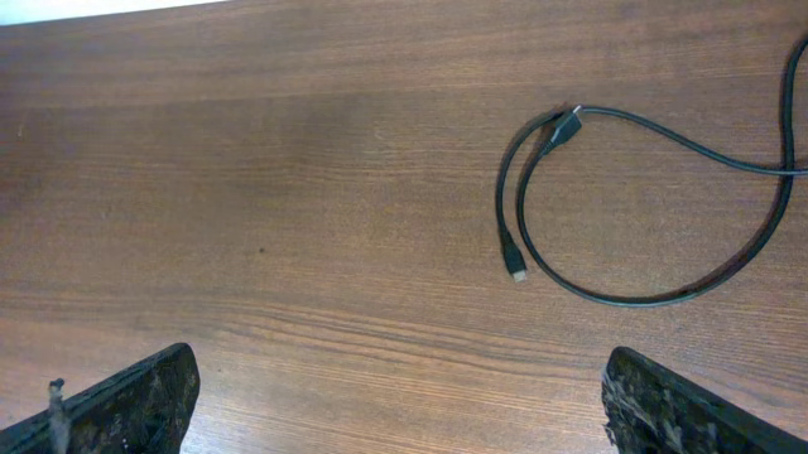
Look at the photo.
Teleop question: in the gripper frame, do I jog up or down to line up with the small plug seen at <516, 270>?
down
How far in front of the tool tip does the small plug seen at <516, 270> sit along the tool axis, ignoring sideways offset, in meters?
0.240 meters
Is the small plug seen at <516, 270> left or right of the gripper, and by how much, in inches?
3.9 inches right
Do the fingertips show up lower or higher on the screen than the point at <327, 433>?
higher
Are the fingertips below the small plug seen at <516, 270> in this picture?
yes
